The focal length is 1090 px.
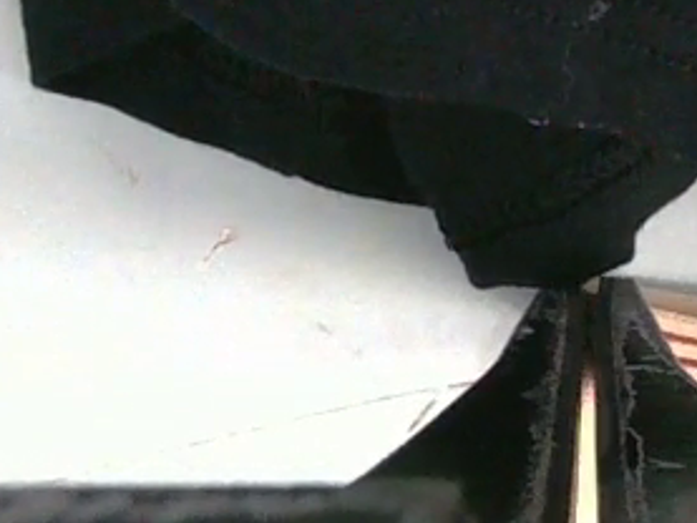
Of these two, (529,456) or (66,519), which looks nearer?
(66,519)

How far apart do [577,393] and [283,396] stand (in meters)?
0.056

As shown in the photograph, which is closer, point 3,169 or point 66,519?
point 66,519

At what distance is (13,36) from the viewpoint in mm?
133

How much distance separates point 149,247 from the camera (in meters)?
0.144

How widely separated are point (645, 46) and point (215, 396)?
7.6 cm

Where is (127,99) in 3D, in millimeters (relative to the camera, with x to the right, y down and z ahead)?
(-24, -19, 132)

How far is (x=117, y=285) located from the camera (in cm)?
14.6

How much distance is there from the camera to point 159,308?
0.148 metres

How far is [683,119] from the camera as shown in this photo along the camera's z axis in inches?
4.57

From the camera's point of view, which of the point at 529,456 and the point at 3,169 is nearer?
the point at 529,456

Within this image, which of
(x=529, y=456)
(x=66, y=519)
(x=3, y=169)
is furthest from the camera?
(x=3, y=169)

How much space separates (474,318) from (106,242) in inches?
1.89

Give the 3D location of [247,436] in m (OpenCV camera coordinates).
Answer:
(-0.013, 0.023, 0.156)

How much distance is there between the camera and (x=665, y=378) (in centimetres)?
10.2

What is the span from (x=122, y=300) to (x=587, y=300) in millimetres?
58

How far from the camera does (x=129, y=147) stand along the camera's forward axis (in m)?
0.138

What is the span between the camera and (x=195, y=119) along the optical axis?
0.434 ft

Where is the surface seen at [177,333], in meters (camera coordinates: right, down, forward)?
(-0.021, 0.009, 0.149)

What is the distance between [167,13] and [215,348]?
0.049 metres

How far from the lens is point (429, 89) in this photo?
0.102 metres

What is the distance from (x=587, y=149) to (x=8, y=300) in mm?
73

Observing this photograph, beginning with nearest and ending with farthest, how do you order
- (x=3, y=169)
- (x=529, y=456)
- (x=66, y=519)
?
(x=66, y=519) < (x=529, y=456) < (x=3, y=169)
